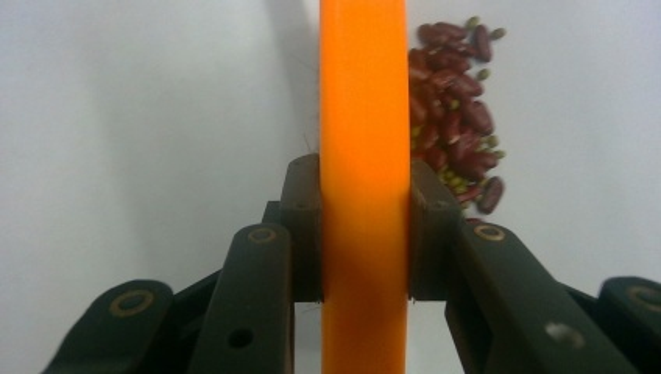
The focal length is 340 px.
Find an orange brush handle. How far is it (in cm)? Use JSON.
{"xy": [364, 89], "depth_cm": 7.6}
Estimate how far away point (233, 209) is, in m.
0.149
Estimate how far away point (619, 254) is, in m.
0.158
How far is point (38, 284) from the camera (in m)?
0.144
